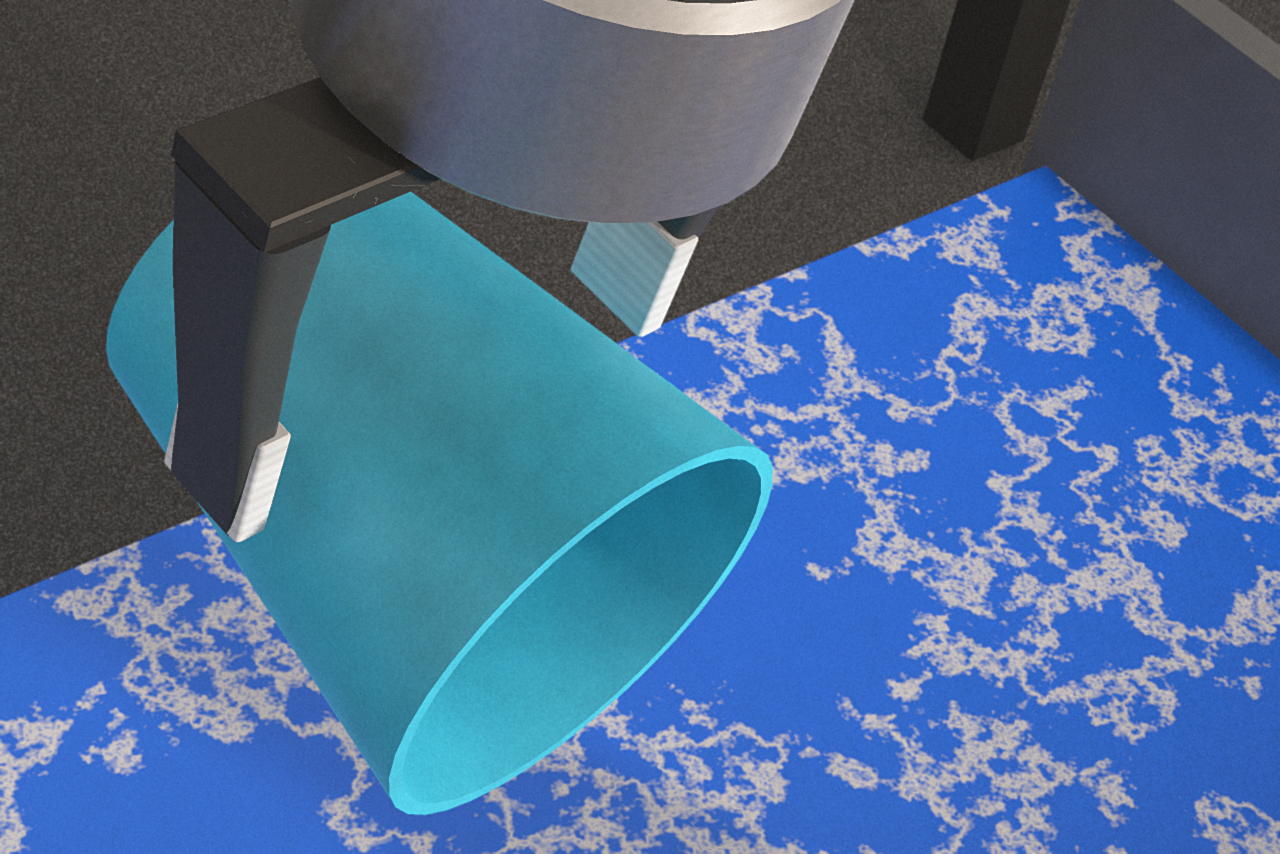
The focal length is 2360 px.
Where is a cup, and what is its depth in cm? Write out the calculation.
Location: (465, 500)
Endpoints: (318, 686), (587, 322)
Span in the image = √((587 - 318)² + (686 - 322)²) = 453 px
Actual span ≈ 8.0 cm
Distance from the camera = focal length · actual span / span in the image = 2360 · 8.0 / 453 = 41.7 cm
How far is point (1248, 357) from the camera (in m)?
1.06
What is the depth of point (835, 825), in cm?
84.7
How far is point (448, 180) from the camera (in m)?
0.34
